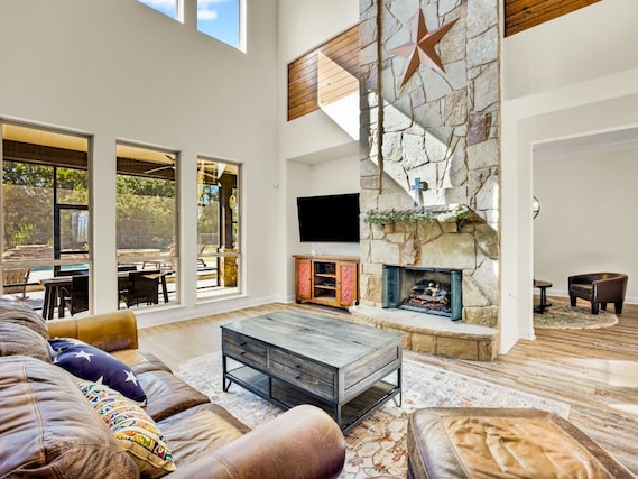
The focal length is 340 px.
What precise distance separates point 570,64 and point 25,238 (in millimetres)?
5996

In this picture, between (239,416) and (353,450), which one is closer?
(353,450)

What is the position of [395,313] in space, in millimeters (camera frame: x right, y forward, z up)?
(910, 4035, -880)

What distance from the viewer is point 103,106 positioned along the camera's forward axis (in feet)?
14.4

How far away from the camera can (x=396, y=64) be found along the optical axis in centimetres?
424

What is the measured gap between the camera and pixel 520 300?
4064 mm

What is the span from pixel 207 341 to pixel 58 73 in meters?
3.59

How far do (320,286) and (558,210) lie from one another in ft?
16.1

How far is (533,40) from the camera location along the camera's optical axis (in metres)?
3.33

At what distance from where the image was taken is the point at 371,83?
4464 mm

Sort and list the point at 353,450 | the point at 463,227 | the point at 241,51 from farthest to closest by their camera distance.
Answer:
1. the point at 241,51
2. the point at 463,227
3. the point at 353,450

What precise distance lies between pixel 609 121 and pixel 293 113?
4453mm

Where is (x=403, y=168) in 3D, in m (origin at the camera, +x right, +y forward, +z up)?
(1.04, 4.17, 0.87)

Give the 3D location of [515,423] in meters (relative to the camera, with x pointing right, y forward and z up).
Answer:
(0.87, 1.48, -0.81)

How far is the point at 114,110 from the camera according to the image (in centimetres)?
447

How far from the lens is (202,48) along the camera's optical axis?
17.3 feet

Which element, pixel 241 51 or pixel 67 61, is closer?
pixel 67 61

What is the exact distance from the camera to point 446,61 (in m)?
3.76

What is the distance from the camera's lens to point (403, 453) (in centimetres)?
198

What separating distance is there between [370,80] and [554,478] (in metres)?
4.42

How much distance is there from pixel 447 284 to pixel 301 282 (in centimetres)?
273

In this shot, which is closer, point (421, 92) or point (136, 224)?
point (421, 92)

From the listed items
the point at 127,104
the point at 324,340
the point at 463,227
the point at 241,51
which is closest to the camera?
the point at 324,340
